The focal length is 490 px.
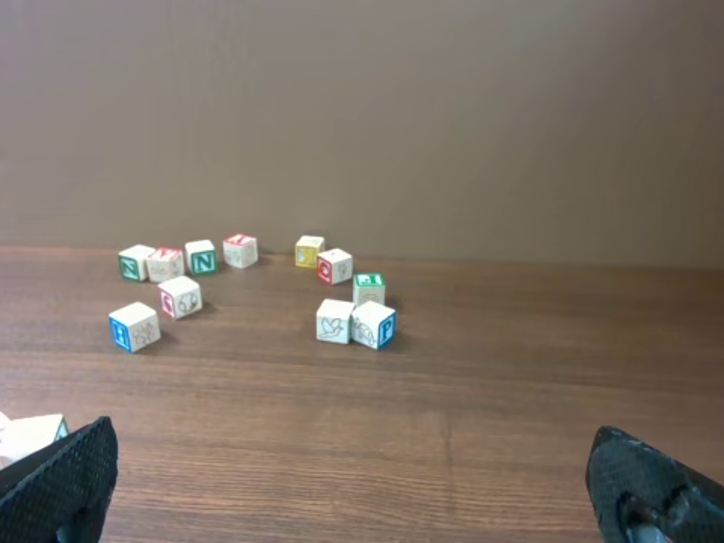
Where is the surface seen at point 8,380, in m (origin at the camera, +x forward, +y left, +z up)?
(0.388, 0.287, -0.089)

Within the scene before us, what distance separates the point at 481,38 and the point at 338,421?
423 millimetres

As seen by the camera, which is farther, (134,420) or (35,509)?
(134,420)

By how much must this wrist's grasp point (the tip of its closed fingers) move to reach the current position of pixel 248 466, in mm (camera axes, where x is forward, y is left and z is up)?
(227, 73, -95)

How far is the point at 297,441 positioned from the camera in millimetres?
344

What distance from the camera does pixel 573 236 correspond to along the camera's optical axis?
62.3cm

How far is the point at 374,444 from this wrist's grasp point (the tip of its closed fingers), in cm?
26.3

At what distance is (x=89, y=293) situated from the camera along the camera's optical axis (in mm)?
522

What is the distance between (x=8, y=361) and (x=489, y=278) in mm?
494

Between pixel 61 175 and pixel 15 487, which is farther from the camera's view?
pixel 61 175

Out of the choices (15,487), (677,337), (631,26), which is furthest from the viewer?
(631,26)

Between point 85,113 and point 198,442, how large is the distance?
0.43m

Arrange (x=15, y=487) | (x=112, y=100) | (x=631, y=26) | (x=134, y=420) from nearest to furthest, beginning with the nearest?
(x=15, y=487) → (x=134, y=420) → (x=631, y=26) → (x=112, y=100)

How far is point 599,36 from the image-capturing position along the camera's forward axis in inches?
20.58

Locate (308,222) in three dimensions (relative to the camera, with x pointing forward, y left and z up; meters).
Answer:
(0.621, 0.068, 0.062)

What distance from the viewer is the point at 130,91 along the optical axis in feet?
1.81

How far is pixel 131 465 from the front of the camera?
1.044ft

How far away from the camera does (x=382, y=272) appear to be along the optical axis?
592mm

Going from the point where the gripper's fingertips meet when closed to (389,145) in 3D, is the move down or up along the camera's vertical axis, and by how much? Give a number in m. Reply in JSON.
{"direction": "up", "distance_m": 0.183}

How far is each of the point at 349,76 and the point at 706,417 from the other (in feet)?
1.52

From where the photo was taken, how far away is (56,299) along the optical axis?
1.675 ft

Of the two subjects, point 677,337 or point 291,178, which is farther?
point 291,178

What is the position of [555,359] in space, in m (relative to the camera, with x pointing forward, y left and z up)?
(0.441, -0.174, -0.079)

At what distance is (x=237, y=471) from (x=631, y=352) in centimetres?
36.3

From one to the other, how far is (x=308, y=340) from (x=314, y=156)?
9.42 inches

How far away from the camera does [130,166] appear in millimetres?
590

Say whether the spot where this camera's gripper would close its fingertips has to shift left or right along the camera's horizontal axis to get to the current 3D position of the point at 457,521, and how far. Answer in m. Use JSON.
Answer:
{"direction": "right", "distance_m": 0.059}
